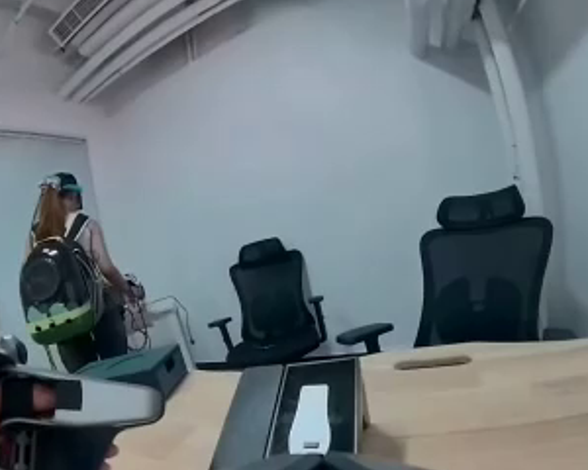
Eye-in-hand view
In this photo, of the telephone at column 314, row 418 and the spot at column 122, row 265, the more distant one is the spot at column 122, row 265.
Measured from the camera, the spot at column 481, row 239 is 38.6 inches away.
The telephone at column 314, row 418 and the spot at column 193, row 422 sit about 10.1 inches from each other.
Comparing how far the spot at column 485, row 220 and the spot at column 193, row 422 are from the camera, the farther is the spot at column 485, row 220.
From the viewpoint of this photo, the spot at column 87, row 96 is 93.3 inches away.
The distance between the lens and the spot at column 516, row 200 is 35.8 inches.
